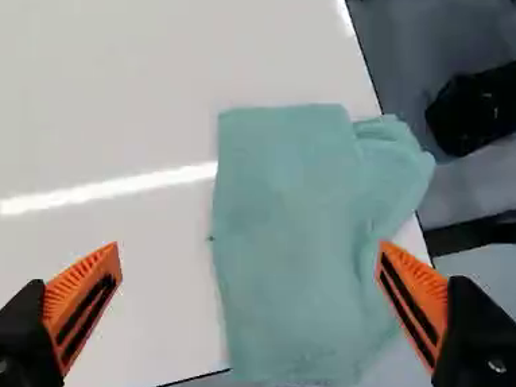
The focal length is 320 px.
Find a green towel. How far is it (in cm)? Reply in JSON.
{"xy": [294, 233], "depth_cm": 27.3}
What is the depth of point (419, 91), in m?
1.15
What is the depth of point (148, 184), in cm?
31.5
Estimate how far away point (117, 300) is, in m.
0.30
